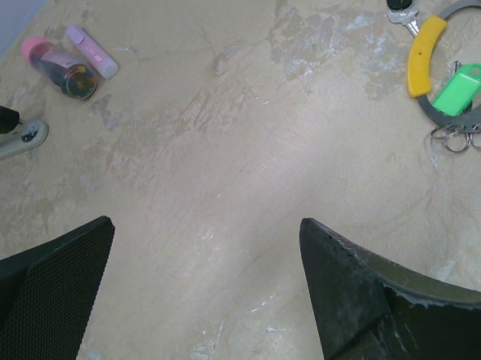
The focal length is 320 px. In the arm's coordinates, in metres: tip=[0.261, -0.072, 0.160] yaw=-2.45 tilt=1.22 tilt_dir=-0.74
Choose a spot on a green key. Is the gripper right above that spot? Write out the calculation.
Green key: pixel (463, 86)
Going straight down, the gripper lands at: (272, 257)
Offset right in the image ≈ 0.166 m
Offset up in the image ≈ 0.125 m
Image right, in the arm's axes = (cos(yaw), sin(yaw)) = (cos(-2.45), sin(-2.45)) = (-0.770, -0.638)
Image up, in the arm's axes = (-sin(yaw), cos(yaw)) = (0.638, -0.770)
Move = offset right × image right + offset up × image up = 0.166 × (-0.770, -0.638) + 0.125 × (0.638, -0.770) = (-0.048, -0.202) m
Target = tip + move = (0.261, -0.072) + (-0.048, -0.202) = (0.213, -0.274) m
Length of the move = √((-0.048)² + (-0.202)²) = 0.208 m
Lined up (within 0.02 m)? 0.208 ≥ 0.02, so no
